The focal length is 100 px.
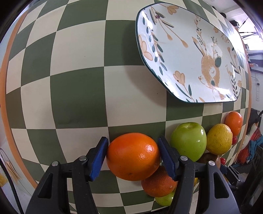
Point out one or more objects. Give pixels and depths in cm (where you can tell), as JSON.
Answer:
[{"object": "yellow citrus", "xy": [219, 141]}, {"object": "green apple", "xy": [189, 140]}, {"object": "darker orange", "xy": [158, 183]}, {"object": "flowered plate", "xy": [189, 53]}, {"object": "large orange", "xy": [132, 156], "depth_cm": 9.0}, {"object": "mandarin", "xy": [234, 122]}]

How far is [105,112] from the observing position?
0.443 feet

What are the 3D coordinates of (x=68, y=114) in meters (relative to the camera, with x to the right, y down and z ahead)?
(-0.093, 0.005, 0.125)

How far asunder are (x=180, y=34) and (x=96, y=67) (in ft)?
0.509

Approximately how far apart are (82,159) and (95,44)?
0.449ft

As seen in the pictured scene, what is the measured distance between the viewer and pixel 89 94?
0.125 m

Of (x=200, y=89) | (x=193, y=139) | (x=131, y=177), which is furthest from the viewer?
(x=200, y=89)

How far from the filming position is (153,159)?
0.313ft

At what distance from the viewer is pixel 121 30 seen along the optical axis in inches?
4.27

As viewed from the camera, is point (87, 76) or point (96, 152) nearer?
point (96, 152)

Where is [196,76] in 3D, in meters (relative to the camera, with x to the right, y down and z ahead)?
(0.115, -0.063, 0.147)

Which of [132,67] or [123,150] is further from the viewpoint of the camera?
[132,67]

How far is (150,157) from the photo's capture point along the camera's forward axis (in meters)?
0.094

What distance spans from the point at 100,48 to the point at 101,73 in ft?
0.119

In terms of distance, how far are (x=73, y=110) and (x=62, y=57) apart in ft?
0.263

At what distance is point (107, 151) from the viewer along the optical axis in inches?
4.04

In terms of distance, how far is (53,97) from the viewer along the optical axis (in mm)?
114

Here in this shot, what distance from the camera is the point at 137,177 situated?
92mm
